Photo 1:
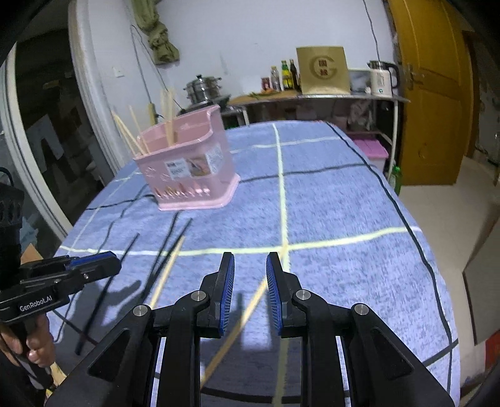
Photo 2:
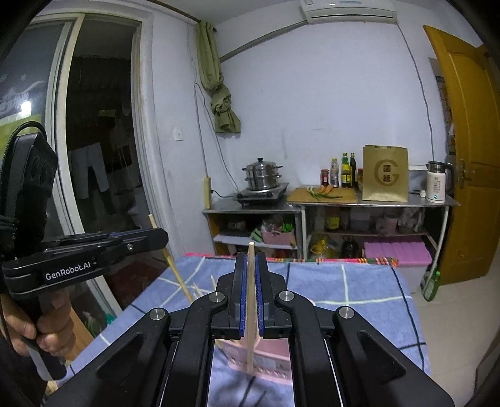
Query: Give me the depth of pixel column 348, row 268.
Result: about 497 mm
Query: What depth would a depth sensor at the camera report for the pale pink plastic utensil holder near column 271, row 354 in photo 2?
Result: about 210 mm
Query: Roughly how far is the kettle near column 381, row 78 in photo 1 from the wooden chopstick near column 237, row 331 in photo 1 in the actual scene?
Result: about 1316 mm
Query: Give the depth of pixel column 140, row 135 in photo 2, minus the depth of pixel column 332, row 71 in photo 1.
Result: 283 mm
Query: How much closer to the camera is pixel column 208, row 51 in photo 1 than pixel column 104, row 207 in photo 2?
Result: 1453 mm
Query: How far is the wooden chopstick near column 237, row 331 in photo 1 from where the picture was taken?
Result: about 144 mm
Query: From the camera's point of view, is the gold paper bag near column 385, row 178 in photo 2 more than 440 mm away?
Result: yes
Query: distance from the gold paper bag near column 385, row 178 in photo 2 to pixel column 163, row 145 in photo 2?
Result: about 1359 mm
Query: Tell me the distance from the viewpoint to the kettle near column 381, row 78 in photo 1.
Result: about 721 mm
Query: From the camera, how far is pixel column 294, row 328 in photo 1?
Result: about 63 mm
